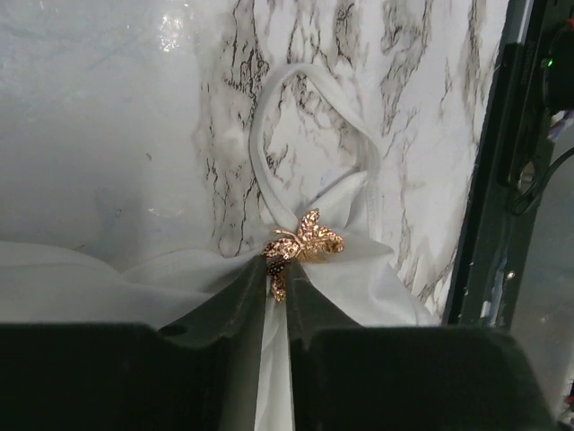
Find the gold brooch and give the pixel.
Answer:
(303, 243)

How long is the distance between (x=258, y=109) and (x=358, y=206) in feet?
0.247

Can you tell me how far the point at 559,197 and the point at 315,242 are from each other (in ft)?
1.286

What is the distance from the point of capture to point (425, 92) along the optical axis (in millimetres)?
207

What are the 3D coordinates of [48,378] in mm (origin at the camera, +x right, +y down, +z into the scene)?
(-21, 14, 31)

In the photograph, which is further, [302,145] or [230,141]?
[302,145]

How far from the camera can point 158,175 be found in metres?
0.120

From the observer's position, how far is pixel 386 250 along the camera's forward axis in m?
0.170

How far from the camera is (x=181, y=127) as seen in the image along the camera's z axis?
12.1 centimetres

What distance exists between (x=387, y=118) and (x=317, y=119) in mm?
51

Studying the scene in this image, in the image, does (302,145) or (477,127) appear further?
(477,127)

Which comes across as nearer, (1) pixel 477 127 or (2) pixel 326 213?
(2) pixel 326 213

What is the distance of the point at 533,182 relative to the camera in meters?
0.318

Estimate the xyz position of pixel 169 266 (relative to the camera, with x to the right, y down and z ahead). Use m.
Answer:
(-0.043, 0.017, 0.126)

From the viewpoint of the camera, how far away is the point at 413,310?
0.161 m

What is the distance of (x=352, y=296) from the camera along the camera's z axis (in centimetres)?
15.6

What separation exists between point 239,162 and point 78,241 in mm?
62

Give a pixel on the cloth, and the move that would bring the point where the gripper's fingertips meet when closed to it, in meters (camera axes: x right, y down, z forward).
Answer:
[359,269], offset (0.038, 0.004, 0.010)

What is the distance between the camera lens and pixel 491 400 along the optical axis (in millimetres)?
30
